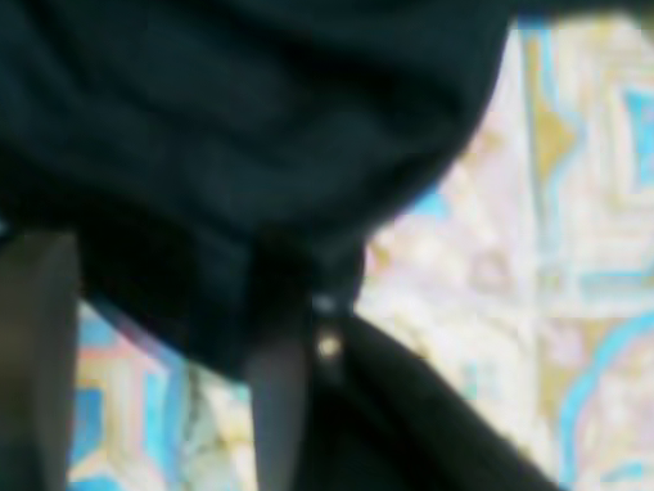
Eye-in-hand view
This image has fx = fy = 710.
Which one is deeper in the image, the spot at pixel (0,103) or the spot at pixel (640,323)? spot at pixel (640,323)
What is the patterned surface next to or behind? Behind the dark folded item
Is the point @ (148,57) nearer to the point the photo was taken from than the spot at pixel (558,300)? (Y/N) Y
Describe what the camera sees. A large, dark, soft-looking item with folds fills much of the upper left of this blurry view. Behind it is a pale surface with a colourful pattern of blue, tan and pink shapes. Dark gripper parts reach in from the lower part of the picture.
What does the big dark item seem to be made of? It seems to be made of soft fabric.
